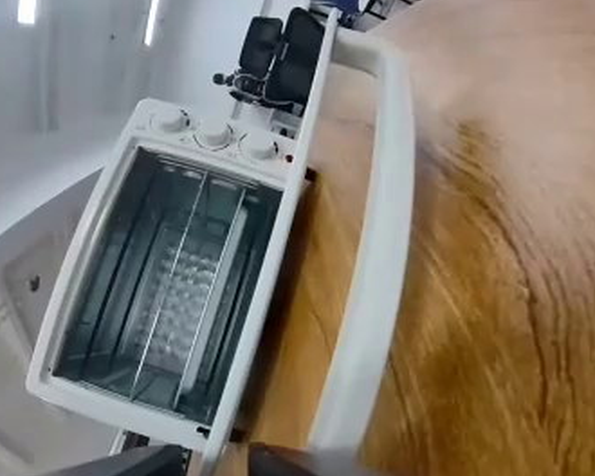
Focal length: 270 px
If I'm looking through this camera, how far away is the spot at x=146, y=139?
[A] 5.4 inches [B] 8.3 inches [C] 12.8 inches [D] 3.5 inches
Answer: C
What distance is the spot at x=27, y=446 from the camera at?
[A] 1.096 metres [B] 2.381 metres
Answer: B
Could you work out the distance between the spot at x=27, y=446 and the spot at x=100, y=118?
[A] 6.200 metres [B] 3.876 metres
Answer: A
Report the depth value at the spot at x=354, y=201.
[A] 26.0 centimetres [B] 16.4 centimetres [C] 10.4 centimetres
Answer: A
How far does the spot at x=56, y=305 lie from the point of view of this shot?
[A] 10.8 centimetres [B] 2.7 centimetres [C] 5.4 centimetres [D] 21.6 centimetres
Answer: D
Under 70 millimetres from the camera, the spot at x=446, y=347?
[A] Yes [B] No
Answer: B
